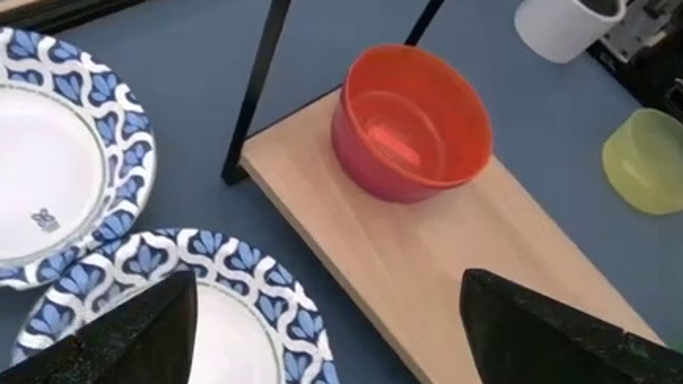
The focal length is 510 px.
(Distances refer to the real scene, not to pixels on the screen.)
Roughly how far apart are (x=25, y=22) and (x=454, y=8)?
0.47 m

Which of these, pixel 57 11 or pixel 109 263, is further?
pixel 57 11

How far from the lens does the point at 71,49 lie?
344 mm

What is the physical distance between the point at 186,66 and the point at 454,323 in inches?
11.77

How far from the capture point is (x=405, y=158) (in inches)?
15.61

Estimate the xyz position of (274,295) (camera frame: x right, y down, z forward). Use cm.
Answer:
(-4.5, 6.8, 33.3)

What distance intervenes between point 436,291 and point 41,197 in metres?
0.29

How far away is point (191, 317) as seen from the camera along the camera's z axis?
0.10m

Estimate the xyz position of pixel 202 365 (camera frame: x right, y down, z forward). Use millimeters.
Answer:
(-90, 113, 319)

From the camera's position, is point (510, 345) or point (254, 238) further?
point (254, 238)

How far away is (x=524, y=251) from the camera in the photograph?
1.419 feet

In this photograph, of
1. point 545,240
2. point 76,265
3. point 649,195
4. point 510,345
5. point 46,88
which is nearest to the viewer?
point 510,345

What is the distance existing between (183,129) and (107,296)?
15.4 centimetres

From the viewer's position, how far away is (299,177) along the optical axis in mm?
373

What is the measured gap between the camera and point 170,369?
83 millimetres

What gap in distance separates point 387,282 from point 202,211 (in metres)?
0.14

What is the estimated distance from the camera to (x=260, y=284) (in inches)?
13.11

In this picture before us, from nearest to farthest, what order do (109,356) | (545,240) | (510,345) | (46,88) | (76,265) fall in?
(109,356) → (510,345) → (76,265) → (46,88) → (545,240)

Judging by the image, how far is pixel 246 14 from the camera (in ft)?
1.60

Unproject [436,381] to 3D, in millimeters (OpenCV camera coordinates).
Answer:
(62, 126, 342)

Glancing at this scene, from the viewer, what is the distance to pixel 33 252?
1.015 feet

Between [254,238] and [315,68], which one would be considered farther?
[315,68]

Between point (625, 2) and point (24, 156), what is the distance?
2.163ft
